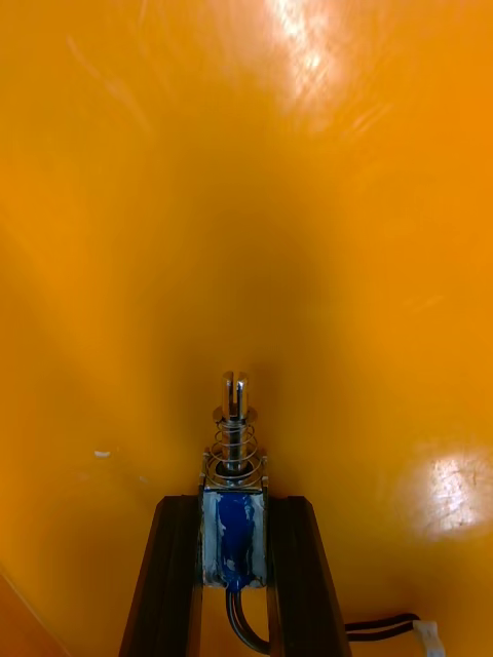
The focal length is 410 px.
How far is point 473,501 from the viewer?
10.1 cm

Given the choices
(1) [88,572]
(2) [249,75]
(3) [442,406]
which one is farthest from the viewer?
(1) [88,572]

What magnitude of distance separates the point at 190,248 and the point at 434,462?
0.254 feet

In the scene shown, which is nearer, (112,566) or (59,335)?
(59,335)

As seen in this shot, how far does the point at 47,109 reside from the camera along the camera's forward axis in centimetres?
7.5

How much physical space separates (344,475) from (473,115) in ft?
0.27

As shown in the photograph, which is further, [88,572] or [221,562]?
[88,572]

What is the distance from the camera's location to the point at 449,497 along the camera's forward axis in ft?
0.33

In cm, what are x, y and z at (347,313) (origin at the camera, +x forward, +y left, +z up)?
(8.6, -2.4, 0.1)

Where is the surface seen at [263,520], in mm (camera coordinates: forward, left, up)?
(90, -6, -45)

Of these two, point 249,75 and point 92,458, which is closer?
point 249,75

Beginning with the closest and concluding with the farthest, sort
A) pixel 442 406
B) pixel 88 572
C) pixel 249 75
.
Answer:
pixel 249 75 < pixel 442 406 < pixel 88 572

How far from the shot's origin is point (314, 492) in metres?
0.10

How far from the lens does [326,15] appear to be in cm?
6.9

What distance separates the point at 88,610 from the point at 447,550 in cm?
10.3

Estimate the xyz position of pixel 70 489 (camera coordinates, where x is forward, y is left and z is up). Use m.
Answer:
(0.103, 0.043, -0.044)

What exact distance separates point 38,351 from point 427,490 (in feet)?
0.33

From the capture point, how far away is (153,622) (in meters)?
0.07

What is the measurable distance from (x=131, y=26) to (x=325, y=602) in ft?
0.35

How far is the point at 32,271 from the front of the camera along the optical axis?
0.09 m

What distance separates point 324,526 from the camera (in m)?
0.10

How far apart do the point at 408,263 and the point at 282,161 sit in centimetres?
3.3

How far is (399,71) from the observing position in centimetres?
7.1
